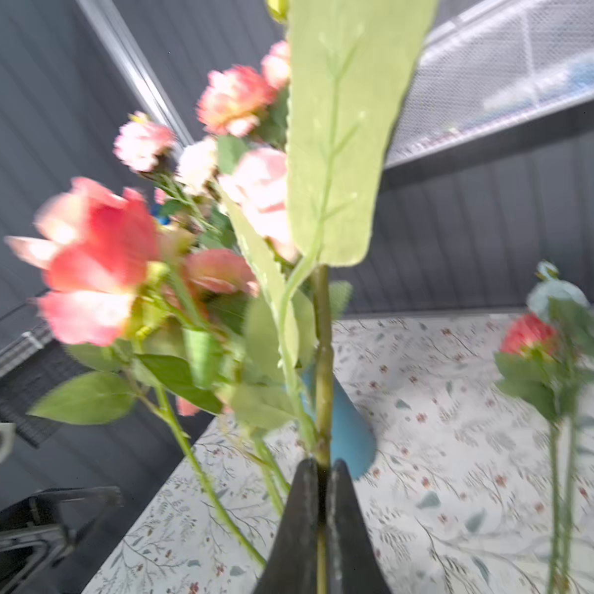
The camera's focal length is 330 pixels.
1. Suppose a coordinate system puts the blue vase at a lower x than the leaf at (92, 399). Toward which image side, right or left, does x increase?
left
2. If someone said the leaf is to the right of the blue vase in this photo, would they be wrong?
yes
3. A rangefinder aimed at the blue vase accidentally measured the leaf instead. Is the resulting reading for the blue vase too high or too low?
too low
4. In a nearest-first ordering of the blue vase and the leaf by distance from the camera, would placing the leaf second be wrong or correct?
wrong
